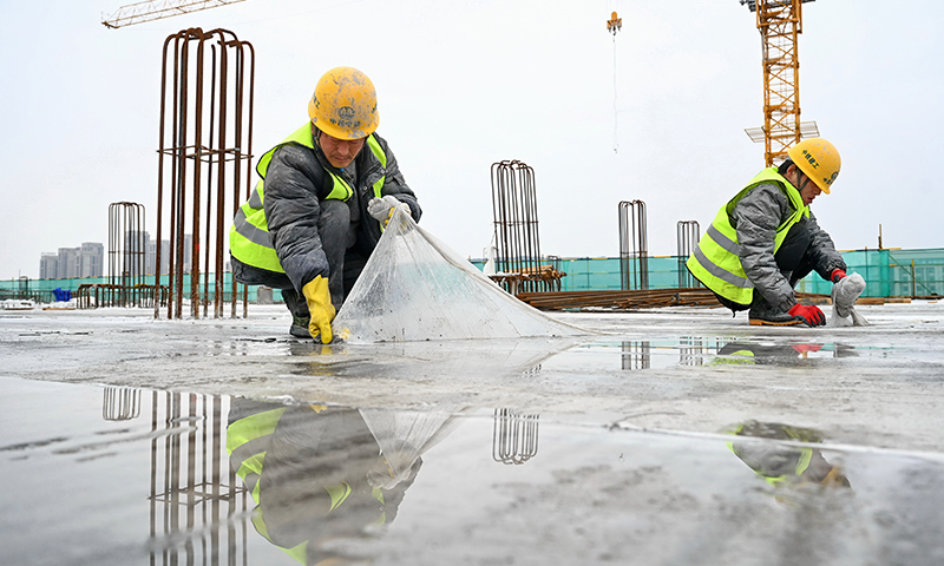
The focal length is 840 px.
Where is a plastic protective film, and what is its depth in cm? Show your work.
Pixel: (433, 296)
Endpoints: (358, 280), (587, 331)
Size in pixels = √((587 - 358)² + (331 - 280)²) = 235 px
Real size ≈ 73.8 cm
Depth = focal length · real size / size in pixels = 840 · 73.8 / 235 = 263.8 cm
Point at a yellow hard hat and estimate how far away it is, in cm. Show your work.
Pixel: (345, 104)
Endpoints: (332, 68), (358, 138)
Size in pixels = √((358 - 332)² + (138 - 68)²) = 75 px
Real size ≈ 24.1 cm
Depth = focal length · real size / size in pixels = 840 · 24.1 / 75 = 269.9 cm
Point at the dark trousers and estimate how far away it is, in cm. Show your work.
Pixel: (333, 252)
Endpoints: (244, 284), (355, 238)
Size in pixels = √((355 - 244)² + (284 - 238)²) = 120 px
Real size ≈ 42.7 cm
Depth = focal length · real size / size in pixels = 840 · 42.7 / 120 = 298.9 cm
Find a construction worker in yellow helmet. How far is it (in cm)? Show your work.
Pixel: (320, 204)
Endpoints: (289, 331), (362, 74)
Size in pixels = √((362 - 289)² + (331 - 74)²) = 267 px
Real size ≈ 89.8 cm
Depth = focal length · real size / size in pixels = 840 · 89.8 / 267 = 282.5 cm
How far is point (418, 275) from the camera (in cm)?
265.3
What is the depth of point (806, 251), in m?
3.771
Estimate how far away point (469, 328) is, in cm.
262.8
